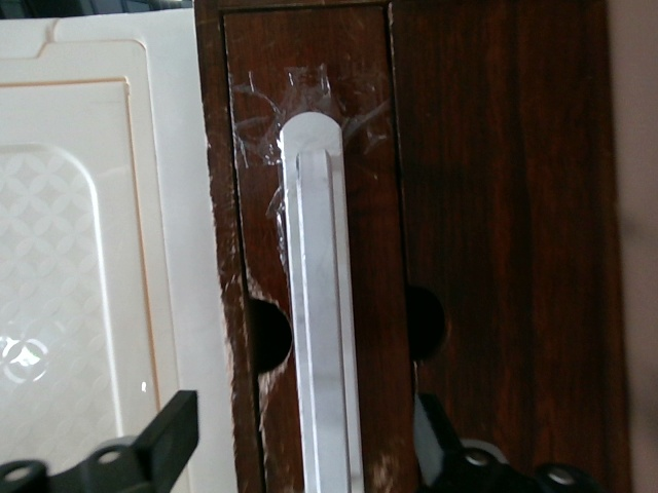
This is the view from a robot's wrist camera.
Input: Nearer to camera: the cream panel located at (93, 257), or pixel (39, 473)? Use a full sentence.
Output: Comparing the cream panel located at (93, 257) and pixel (39, 473), the smaller distance from the camera belongs to pixel (39, 473).
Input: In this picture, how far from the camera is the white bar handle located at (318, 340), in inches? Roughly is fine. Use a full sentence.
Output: From the lens, the white bar handle located at (318, 340) is about 7 inches away.
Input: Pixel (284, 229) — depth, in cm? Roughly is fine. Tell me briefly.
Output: Measured from the camera, pixel (284, 229) is 20 centimeters away.
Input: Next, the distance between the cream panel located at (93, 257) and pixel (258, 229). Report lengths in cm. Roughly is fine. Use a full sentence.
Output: The Euclidean distance from the cream panel located at (93, 257) to pixel (258, 229) measures 9 centimeters.
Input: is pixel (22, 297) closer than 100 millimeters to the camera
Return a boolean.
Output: False
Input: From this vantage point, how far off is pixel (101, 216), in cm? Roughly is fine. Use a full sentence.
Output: In this image, the depth of pixel (101, 216) is roughly 21 centimeters.
